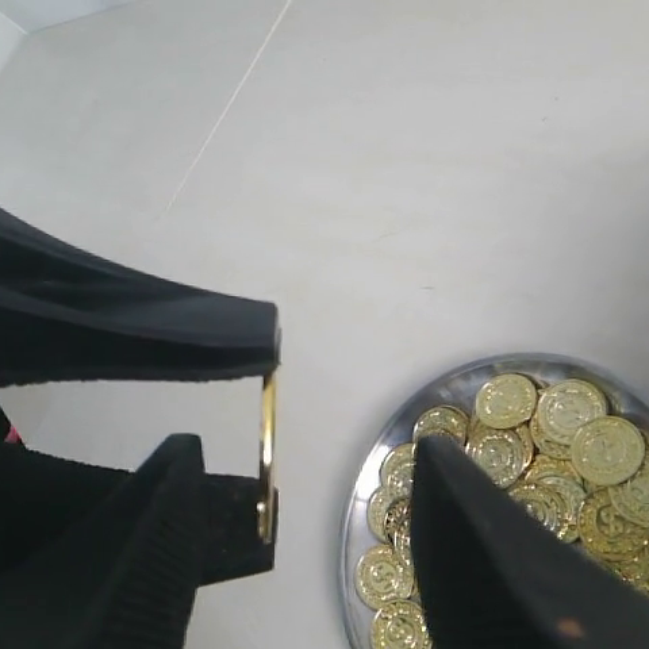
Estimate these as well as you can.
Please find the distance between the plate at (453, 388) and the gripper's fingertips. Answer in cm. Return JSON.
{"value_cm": 29.2}

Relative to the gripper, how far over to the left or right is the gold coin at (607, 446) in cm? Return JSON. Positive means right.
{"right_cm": 14.7}

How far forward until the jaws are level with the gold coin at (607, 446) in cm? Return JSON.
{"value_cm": 17.3}

